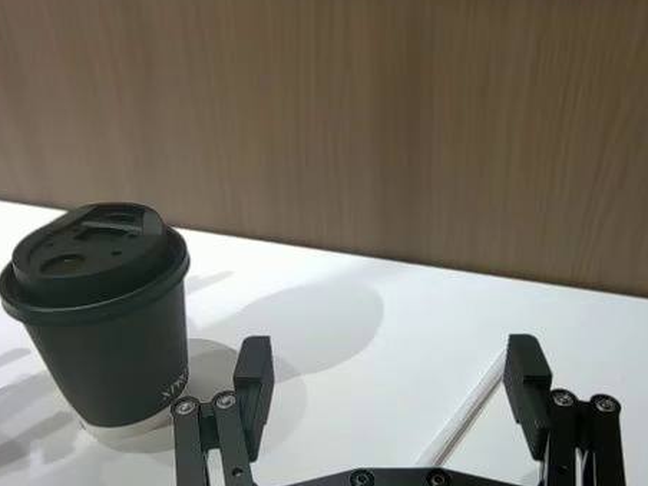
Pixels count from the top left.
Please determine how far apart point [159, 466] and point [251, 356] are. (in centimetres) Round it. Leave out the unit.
16
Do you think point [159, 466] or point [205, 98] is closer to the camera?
point [159, 466]
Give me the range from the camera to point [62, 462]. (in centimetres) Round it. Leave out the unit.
29
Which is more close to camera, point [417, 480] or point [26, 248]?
point [417, 480]
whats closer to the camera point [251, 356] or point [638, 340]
point [251, 356]
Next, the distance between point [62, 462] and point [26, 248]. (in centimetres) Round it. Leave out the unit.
11
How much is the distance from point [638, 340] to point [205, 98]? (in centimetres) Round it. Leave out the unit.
36
